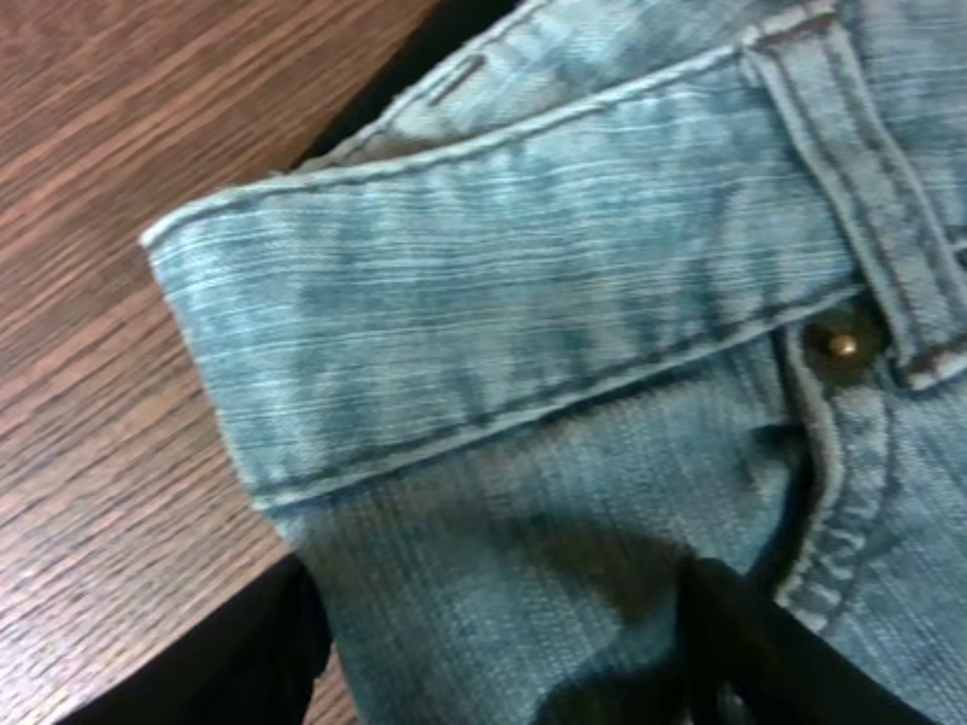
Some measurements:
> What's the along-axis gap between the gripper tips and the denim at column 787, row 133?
27 millimeters
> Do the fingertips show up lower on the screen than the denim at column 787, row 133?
yes
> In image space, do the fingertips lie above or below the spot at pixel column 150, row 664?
above
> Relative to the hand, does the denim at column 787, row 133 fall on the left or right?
right
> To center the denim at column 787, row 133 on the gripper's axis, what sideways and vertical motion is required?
38 millimeters to the right and 55 millimeters up
